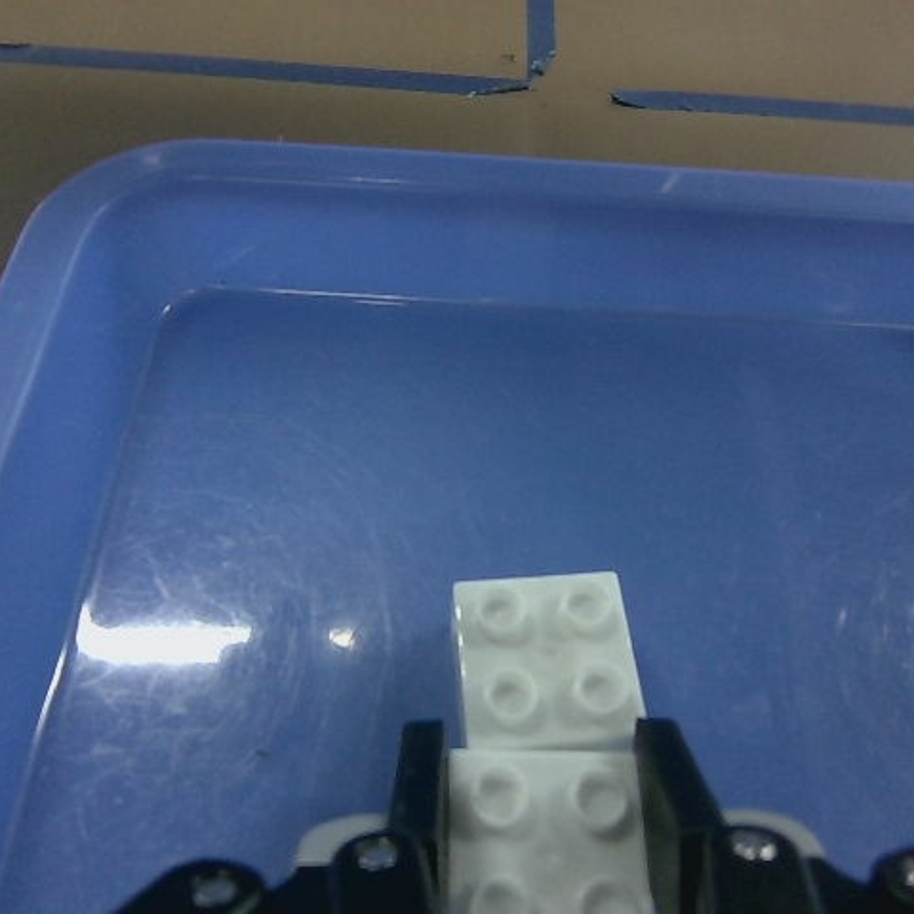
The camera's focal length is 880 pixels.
In reality, one of the blocks is 3.2cm wide.
The estimated depth of the blocks from the camera is 15.8cm.
